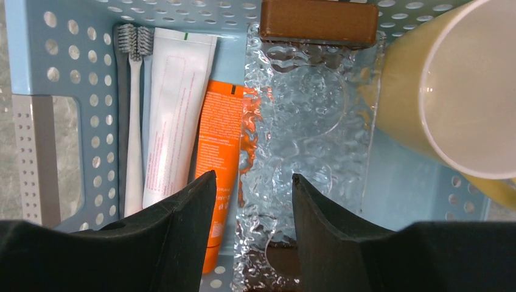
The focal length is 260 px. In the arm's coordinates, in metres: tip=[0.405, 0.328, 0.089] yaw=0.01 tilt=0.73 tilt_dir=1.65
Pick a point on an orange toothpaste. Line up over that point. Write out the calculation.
Orange toothpaste: at (221, 114)
Where the gripper would land: (253, 175)
Offset right in the image ≈ -0.032 m
Offset up in the image ≈ 0.034 m
Image right, in the arm's axes = (cos(yaw), sin(yaw)) = (cos(0.01), sin(0.01)) = (1.000, 0.010)
Image up, in the arm's axes = (-sin(yaw), cos(yaw)) = (-0.010, 1.000)
Move = offset right × image right + offset up × image up = -0.032 × (1.000, 0.010) + 0.034 × (-0.010, 1.000) = (-0.032, 0.034) m
Goal = tip + move = (0.405, 0.328) + (-0.032, 0.034) = (0.373, 0.362) m
Length of the move = √((-0.032)² + 0.034²) = 0.047 m
Lined up to begin with (within 0.02 m)? 0.047 ≥ 0.02, so no
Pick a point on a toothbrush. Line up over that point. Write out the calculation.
Toothbrush: at (145, 34)
Where the gripper would land: (253, 175)
Offset right in the image ≈ -0.084 m
Offset up in the image ≈ 0.093 m
Image right, in the arm's axes = (cos(yaw), sin(yaw)) = (cos(0.01), sin(0.01)) = (1.000, 0.010)
Image up, in the arm's axes = (-sin(yaw), cos(yaw)) = (-0.010, 1.000)
Move = offset right × image right + offset up × image up = -0.084 × (1.000, 0.010) + 0.093 × (-0.010, 1.000) = (-0.085, 0.092) m
Goal = tip + move = (0.405, 0.328) + (-0.085, 0.092) = (0.320, 0.420) m
Length of the move = √((-0.085)² + 0.092²) = 0.125 m
Lined up to begin with (within 0.02 m)? 0.125 ≥ 0.02, so no
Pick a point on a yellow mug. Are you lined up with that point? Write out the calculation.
Yellow mug: at (446, 103)
Where the gripper would land: (253, 175)
Offset right in the image ≈ 0.134 m
Offset up in the image ≈ 0.042 m
Image right, in the arm's axes = (cos(yaw), sin(yaw)) = (cos(0.01), sin(0.01)) = (1.000, 0.010)
Image up, in the arm's axes = (-sin(yaw), cos(yaw)) = (-0.010, 1.000)
Move = offset right × image right + offset up × image up = 0.134 × (1.000, 0.010) + 0.042 × (-0.010, 1.000) = (0.134, 0.043) m
Goal = tip + move = (0.405, 0.328) + (0.134, 0.043) = (0.539, 0.371) m
Length of the move = √(0.134² + 0.043²) = 0.141 m
Lined up (within 0.02 m)? 0.141 ≥ 0.02, so no
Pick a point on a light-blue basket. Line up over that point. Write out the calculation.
Light-blue basket: at (416, 191)
Where the gripper would land: (253, 175)
Offset right in the image ≈ 0.134 m
Offset up in the image ≈ -0.033 m
Image right, in the arm's axes = (cos(yaw), sin(yaw)) = (cos(0.01), sin(0.01)) = (1.000, 0.010)
Image up, in the arm's axes = (-sin(yaw), cos(yaw)) = (-0.010, 1.000)
Move = offset right × image right + offset up × image up = 0.134 × (1.000, 0.010) + (-0.033) × (-0.010, 1.000) = (0.134, -0.032) m
Goal = tip + move = (0.405, 0.328) + (0.134, -0.032) = (0.539, 0.296) m
Length of the move = √(0.134² + (-0.032)²) = 0.138 m
Lined up to begin with (within 0.02 m)? 0.138 ≥ 0.02, so no
